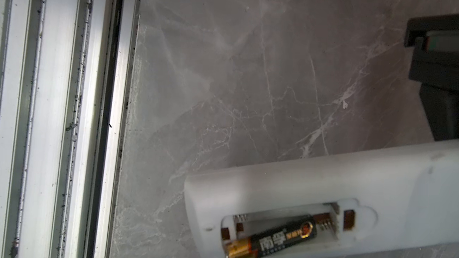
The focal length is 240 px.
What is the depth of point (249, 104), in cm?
21.2
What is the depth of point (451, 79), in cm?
10.1
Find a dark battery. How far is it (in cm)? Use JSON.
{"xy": [280, 238], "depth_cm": 10.8}
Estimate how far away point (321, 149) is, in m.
0.233
